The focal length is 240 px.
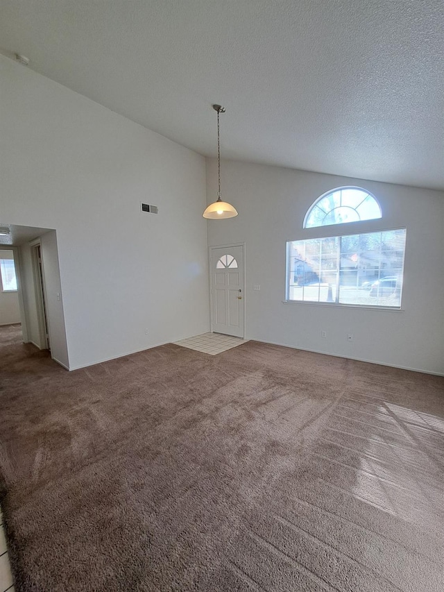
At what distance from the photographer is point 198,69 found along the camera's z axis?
7.98 ft

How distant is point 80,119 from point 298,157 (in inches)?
137

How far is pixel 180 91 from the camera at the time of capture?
2.96m

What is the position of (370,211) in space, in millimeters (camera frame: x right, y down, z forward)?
(2392, -1360, 3896)

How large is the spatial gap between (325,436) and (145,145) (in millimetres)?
5475

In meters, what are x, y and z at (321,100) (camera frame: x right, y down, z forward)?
(0.88, -1.72, 2.13)

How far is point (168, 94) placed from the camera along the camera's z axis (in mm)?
3137

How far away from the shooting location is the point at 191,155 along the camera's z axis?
565 centimetres

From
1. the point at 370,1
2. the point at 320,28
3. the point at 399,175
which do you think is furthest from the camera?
the point at 399,175

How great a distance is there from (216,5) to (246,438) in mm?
3418

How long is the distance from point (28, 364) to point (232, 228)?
4807 millimetres

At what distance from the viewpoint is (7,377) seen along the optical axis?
12.4 ft

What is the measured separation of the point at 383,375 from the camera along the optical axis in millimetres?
3590

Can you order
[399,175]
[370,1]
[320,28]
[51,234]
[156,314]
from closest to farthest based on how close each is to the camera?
1. [370,1]
2. [320,28]
3. [399,175]
4. [51,234]
5. [156,314]

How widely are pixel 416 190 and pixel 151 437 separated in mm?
4641

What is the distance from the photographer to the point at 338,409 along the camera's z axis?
273 centimetres

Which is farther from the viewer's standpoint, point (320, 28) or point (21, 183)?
point (21, 183)

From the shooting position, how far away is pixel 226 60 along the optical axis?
7.03ft

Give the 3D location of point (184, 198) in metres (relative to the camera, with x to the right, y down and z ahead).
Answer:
(-0.86, -2.24, 5.59)

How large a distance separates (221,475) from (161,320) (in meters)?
3.77

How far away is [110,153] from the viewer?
13.9ft

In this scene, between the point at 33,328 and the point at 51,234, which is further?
the point at 33,328

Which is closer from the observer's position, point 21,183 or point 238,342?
point 21,183
